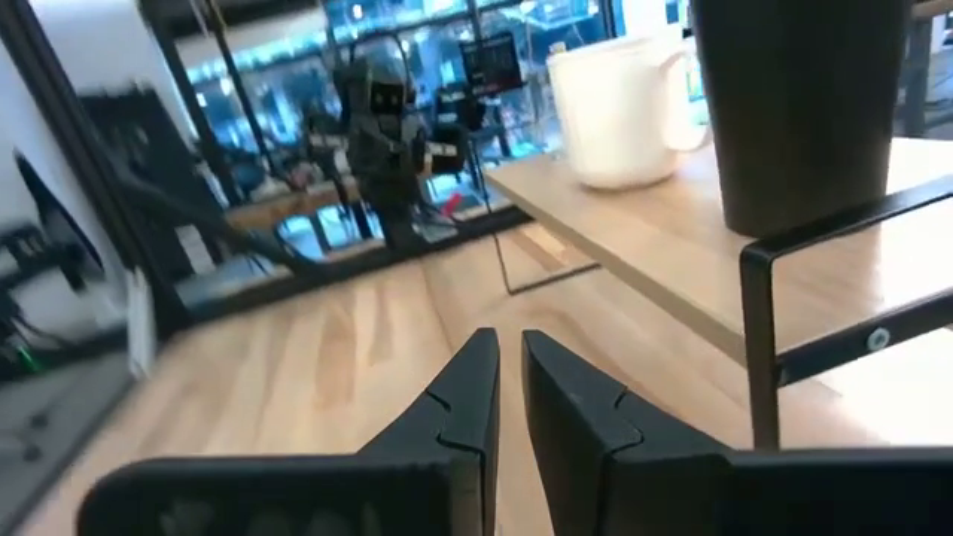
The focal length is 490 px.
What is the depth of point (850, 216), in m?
0.14
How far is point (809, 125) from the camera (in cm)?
18.4
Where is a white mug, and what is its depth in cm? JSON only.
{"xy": [620, 91], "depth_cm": 28.1}
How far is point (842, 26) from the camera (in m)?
0.17
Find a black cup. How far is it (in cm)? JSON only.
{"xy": [798, 57], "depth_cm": 17.4}
